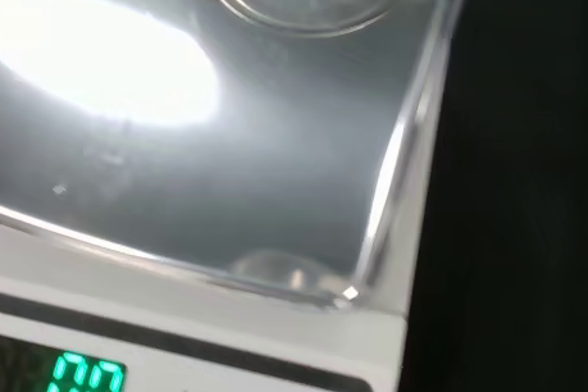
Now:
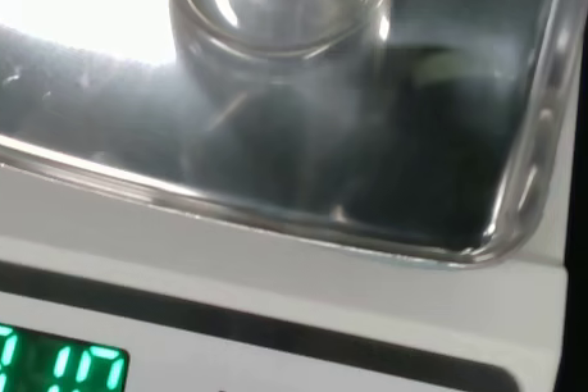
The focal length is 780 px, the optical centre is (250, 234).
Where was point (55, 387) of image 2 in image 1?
[75, 390]
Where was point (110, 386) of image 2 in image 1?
[112, 390]
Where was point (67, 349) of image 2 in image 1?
[84, 363]
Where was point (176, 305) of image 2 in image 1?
[158, 335]
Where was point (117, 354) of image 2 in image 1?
[117, 368]
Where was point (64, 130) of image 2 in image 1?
[90, 221]
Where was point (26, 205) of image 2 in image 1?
[62, 267]
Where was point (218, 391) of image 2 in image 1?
out of view
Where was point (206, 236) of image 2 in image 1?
[179, 290]
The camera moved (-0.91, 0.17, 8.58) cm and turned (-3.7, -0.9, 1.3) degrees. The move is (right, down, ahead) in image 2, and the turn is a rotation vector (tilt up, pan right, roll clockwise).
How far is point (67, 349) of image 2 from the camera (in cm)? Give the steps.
In image 1: (84, 363)
Lens distortion: small
With the camera's turn undone = (84, 363) rotated by (3.7, 0.9, -1.3) degrees = (101, 315)
Shift in x = 101 - 67 = 34 px
Pixels from centre = 101 - 250 = -149 px
Depth = (focal length * move right - pixels from centre * move ahead) / shift = (780 * (-0.91) - (-149) * 8.58) / 34 = (-709.8 - (-1278.42)) / 34 = 568.62 / 34 = 16.7 cm
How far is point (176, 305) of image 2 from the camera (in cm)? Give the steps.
In image 1: (158, 335)
Lens distortion: small
With the camera's turn undone = (158, 335) rotated by (3.7, 0.9, -1.3) degrees = (173, 286)
Shift in y = 286 - 305 = -19 px
Pixels from centre = 286 - 234 = 52 px
Depth = (focal length * move down - pixels from centre * move ahead) / shift = (780 * 0.17 - 52 * 8.58) / (-19) = (132.6 - 446.16) / (-19) = -313.56 / (-19) = 16.5 cm
